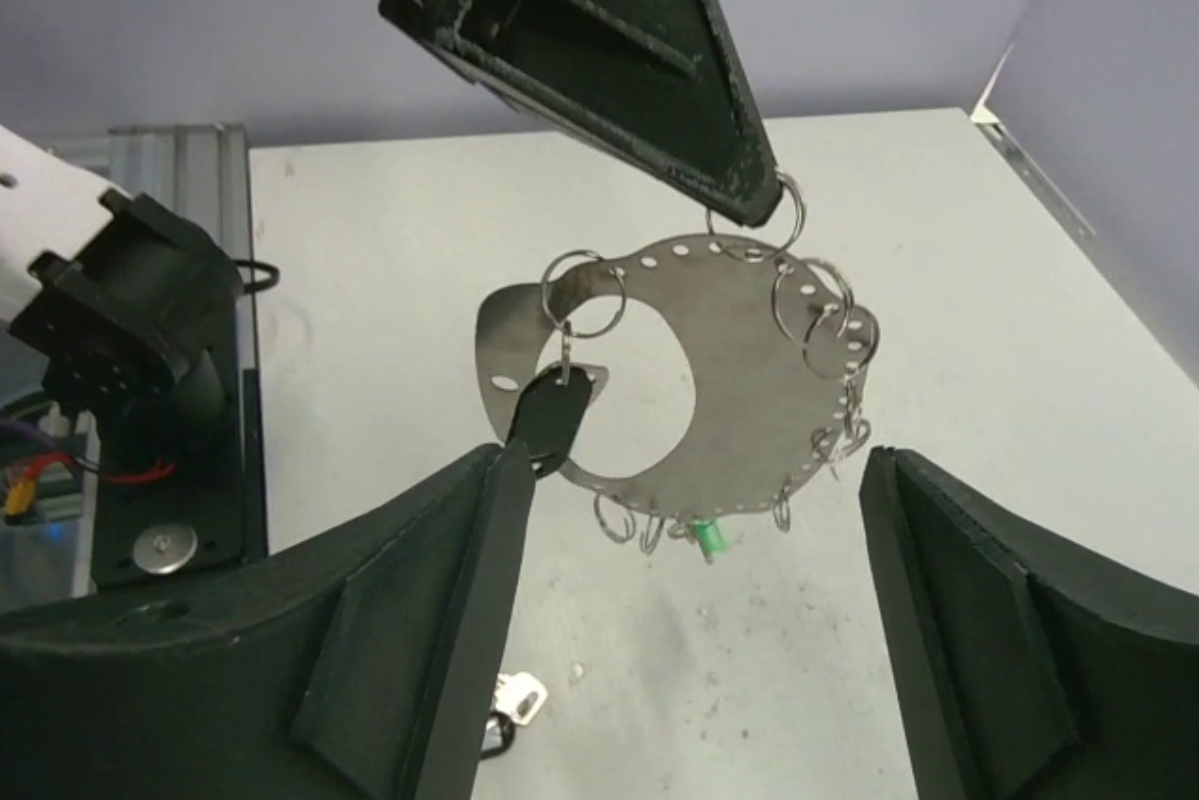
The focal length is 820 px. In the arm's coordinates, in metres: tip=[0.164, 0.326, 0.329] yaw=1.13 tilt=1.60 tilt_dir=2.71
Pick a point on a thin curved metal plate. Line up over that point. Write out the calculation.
Thin curved metal plate: pixel (768, 397)
Spot straight below the gripper: below the image
Error right in the image ≈ 0.030 m
Error up in the image ≈ 0.062 m
Image right, in the arm's axes = (cos(yaw), sin(yaw)) = (cos(1.13), sin(1.13)) = (0.427, 0.904)
Image up, in the arm's axes = (-sin(yaw), cos(yaw)) = (-0.904, 0.427)
Move = error right × image right + error up × image up = 0.030 × (0.427, 0.904) + 0.062 × (-0.904, 0.427) = (-0.043, 0.054) m
Goal = tip + move = (0.164, 0.326) + (-0.043, 0.054) = (0.121, 0.380) m
Length of the move = √((-0.043)² + 0.054²) = 0.069 m
Already lined up (within 0.02 m)? 0.069 ≥ 0.02, so no
